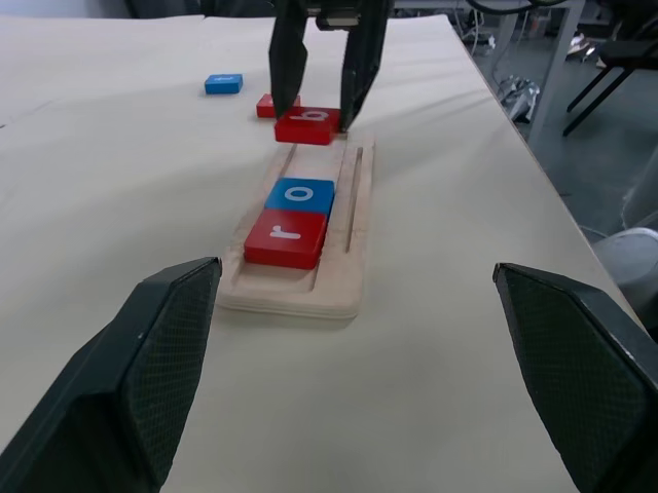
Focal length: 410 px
Question: In this picture, how far from the camera is point (263, 190), in mm?
Answer: 204 mm

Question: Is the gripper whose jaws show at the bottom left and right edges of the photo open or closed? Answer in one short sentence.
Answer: The gripper is open.

Question: Which one is closer to the lens, point (404, 478) or the pale wooden tray at (339, 257), in this image?
Answer: Point (404, 478)

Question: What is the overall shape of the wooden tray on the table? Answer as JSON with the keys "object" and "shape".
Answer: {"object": "wooden tray", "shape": "rectangle with rounded corners"}

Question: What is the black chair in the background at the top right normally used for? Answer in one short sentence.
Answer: It is normally used for sitting on.

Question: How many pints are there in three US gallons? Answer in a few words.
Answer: 24 US pints

